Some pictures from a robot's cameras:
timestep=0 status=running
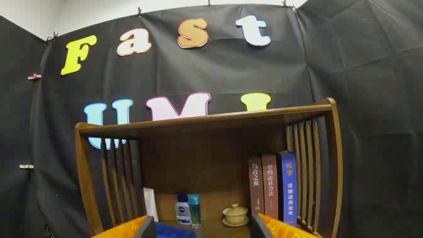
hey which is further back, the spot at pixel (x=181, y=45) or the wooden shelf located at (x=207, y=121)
My answer is the spot at pixel (x=181, y=45).
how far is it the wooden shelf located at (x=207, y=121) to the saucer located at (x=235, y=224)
About 16.4 in, straight-line.
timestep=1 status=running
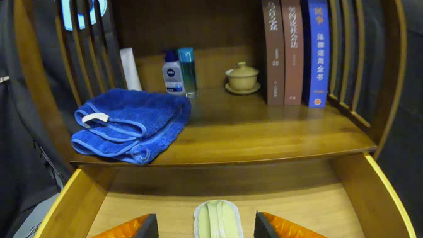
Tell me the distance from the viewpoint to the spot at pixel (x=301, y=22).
About 12.7 in from the camera.
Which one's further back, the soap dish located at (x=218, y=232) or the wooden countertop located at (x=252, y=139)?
I think the wooden countertop.
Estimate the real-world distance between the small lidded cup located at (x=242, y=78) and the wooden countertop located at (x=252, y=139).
Around 8.1 in, point to point.
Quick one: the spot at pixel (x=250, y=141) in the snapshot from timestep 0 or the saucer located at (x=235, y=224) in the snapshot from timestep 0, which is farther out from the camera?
The spot at pixel (x=250, y=141) in the snapshot from timestep 0 is farther.
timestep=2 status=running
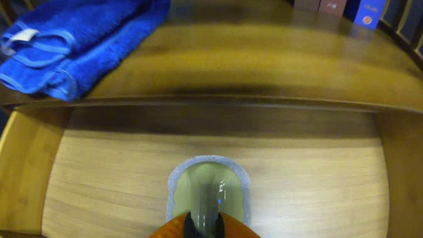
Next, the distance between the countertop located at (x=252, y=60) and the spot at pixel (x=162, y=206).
Roughly 7.4 in in a straight line.
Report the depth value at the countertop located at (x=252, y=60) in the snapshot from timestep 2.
Estimated at 6.1 in.
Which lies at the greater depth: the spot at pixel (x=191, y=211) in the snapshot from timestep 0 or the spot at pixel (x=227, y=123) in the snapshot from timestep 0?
The more distant is the spot at pixel (x=191, y=211) in the snapshot from timestep 0.
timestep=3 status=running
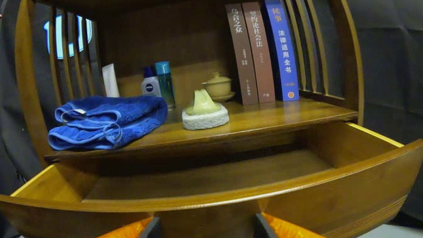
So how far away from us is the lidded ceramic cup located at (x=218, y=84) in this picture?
19.4 in, roughly.
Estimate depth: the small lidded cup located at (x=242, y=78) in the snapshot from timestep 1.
Roughly 18.2 in.
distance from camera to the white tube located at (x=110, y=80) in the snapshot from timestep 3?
It's about 19.4 in away.
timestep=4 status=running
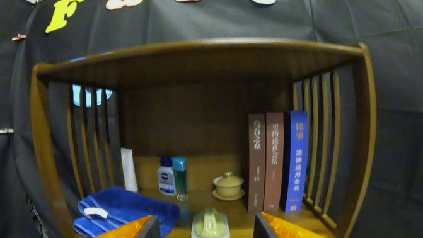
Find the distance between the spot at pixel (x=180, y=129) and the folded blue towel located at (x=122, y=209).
Straight line: 12.6 in.
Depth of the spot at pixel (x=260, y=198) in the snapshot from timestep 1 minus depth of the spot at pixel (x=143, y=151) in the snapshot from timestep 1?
Just about 2.2 in.
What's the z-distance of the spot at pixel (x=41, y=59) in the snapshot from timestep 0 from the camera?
The spot at pixel (x=41, y=59) in the snapshot from timestep 0 sits about 44.0 in away.
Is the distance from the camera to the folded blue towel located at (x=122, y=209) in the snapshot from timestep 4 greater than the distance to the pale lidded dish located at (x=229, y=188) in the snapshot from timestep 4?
No.
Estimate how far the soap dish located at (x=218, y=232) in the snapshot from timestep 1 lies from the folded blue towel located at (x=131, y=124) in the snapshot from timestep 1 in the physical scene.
They're about 8.7 in apart.
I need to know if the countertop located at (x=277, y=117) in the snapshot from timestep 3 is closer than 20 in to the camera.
Yes.
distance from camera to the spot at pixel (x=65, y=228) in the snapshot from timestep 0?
Roughly 36.2 in from the viewpoint.
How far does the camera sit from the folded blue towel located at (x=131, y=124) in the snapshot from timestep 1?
Estimated at 11.8 in.
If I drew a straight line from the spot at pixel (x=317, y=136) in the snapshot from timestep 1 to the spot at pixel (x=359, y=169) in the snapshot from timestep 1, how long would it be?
My estimate is 4.0 in.
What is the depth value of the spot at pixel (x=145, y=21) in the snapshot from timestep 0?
The camera is 49.5 in from the spot at pixel (x=145, y=21) in the snapshot from timestep 0.
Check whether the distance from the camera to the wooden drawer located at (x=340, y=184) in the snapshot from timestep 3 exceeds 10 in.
No.
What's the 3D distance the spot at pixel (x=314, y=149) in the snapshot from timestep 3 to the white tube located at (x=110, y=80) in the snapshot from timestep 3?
I'd say 20.7 in.
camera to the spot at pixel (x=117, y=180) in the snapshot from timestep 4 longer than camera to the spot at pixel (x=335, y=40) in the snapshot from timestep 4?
No.
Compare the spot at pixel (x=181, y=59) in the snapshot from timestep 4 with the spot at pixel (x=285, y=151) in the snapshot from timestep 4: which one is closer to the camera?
The spot at pixel (x=181, y=59) in the snapshot from timestep 4.
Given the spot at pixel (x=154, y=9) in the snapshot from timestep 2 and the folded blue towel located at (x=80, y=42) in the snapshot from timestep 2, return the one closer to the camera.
Looks like the folded blue towel located at (x=80, y=42) in the snapshot from timestep 2.
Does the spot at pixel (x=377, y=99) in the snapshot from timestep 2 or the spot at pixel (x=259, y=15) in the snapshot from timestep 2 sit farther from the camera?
The more distant is the spot at pixel (x=259, y=15) in the snapshot from timestep 2.
